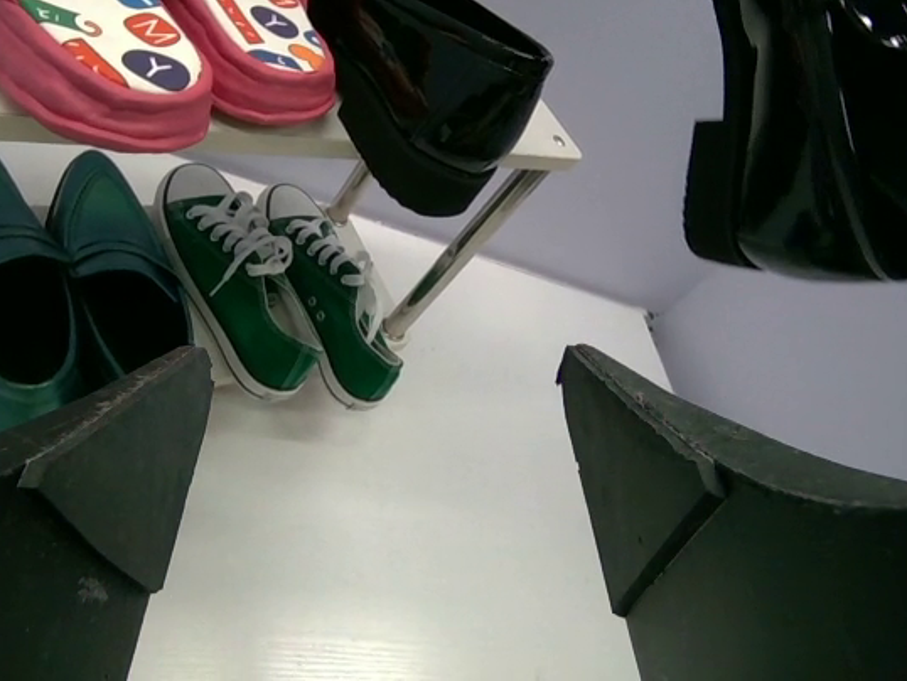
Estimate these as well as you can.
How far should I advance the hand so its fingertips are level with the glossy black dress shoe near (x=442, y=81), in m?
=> Along the tool axis, the glossy black dress shoe near (x=442, y=81) sits beyond the tool tip by 0.210 m.
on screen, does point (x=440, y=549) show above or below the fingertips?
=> In the picture, point (x=440, y=549) is below the fingertips.
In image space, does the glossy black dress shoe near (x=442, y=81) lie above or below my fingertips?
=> The glossy black dress shoe near (x=442, y=81) appears above the fingertips in the image.
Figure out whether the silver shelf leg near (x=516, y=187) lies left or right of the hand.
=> To bring the tool in line with the silver shelf leg near (x=516, y=187), nudge it right.
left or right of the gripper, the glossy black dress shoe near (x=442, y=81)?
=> Horizontally, the glossy black dress shoe near (x=442, y=81) is offset from the gripper to the right.
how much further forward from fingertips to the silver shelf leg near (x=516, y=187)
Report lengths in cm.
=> The axial distance from the jaws to the silver shelf leg near (x=516, y=187) is 33.2 cm.
